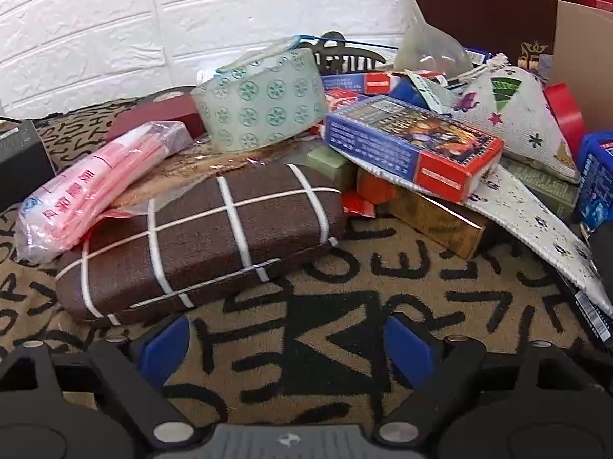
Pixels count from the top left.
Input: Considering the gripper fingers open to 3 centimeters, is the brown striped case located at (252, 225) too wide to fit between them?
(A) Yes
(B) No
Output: (A)
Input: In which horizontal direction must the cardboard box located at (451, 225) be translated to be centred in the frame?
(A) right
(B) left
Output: (B)
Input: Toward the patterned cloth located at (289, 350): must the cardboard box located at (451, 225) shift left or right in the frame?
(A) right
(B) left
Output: (B)
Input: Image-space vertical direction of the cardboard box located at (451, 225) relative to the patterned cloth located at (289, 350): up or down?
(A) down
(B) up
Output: (B)
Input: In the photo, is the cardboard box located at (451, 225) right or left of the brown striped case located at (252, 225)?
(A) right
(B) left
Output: (A)
